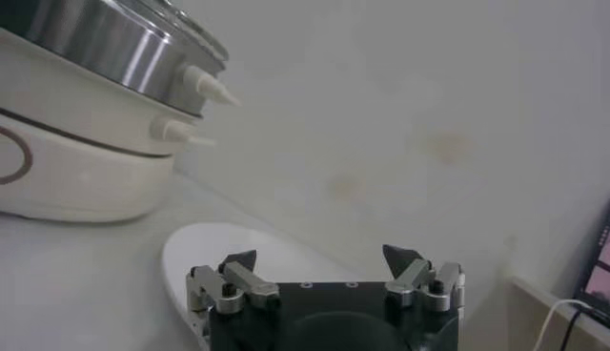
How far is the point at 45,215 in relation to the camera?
0.950ft

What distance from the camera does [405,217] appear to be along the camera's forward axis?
2.153 ft

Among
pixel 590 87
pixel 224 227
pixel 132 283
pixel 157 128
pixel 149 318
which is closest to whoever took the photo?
pixel 149 318

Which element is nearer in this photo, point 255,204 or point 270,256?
point 270,256

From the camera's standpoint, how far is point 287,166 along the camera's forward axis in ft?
2.161

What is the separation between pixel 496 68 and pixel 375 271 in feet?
1.551

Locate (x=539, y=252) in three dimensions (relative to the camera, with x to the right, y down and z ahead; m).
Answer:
(0.477, 0.150, 0.646)

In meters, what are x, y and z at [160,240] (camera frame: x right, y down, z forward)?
(-0.178, 0.074, 0.379)

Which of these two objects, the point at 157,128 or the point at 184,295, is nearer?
the point at 184,295

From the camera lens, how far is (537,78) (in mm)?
609

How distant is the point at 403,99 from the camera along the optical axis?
0.628m

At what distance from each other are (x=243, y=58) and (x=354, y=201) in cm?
37.1

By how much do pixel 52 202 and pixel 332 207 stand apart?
1.551 ft

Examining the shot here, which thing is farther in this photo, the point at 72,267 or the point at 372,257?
the point at 372,257

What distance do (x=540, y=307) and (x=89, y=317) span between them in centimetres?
64.4

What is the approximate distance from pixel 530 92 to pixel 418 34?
0.246 m

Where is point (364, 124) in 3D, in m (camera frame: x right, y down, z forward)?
(0.113, -0.110, 0.638)

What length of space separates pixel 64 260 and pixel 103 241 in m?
0.053

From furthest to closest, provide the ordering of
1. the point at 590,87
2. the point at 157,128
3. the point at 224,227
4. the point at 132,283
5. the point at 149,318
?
the point at 590,87, the point at 224,227, the point at 157,128, the point at 132,283, the point at 149,318

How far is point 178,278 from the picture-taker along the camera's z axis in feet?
0.916

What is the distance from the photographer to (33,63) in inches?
9.50

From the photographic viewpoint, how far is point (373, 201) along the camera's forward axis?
2.154 ft

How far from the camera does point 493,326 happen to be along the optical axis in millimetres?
666
